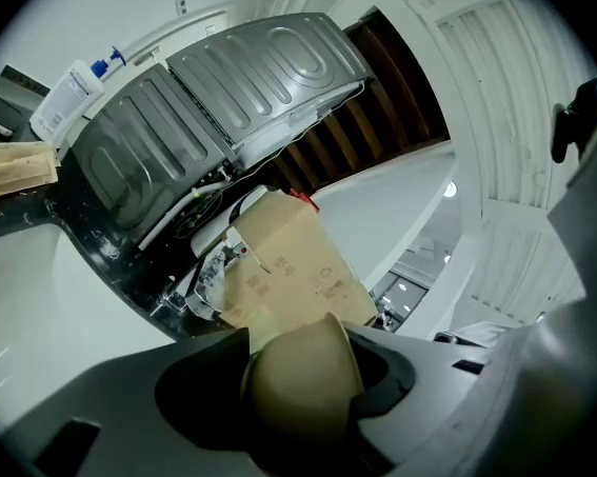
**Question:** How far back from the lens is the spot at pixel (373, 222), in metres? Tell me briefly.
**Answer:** About 1.074 m.

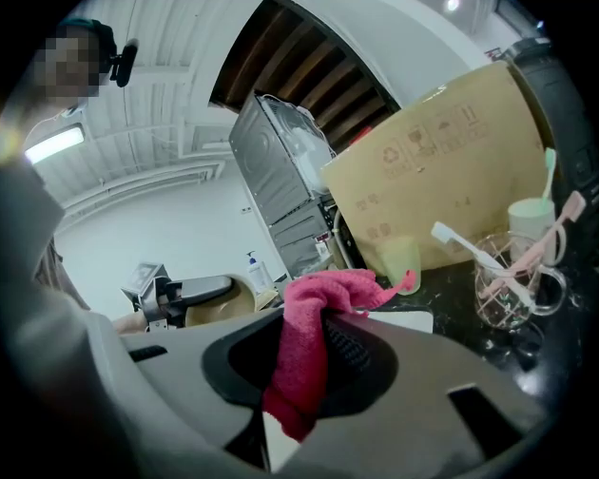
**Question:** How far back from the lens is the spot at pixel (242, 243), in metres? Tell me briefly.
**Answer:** About 2.309 m.

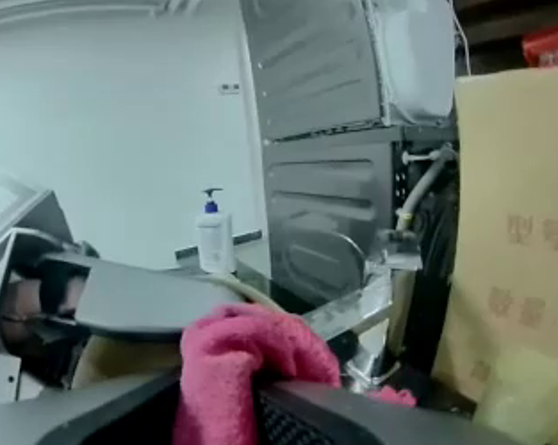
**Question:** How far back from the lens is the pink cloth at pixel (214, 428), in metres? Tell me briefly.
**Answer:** About 0.074 m.

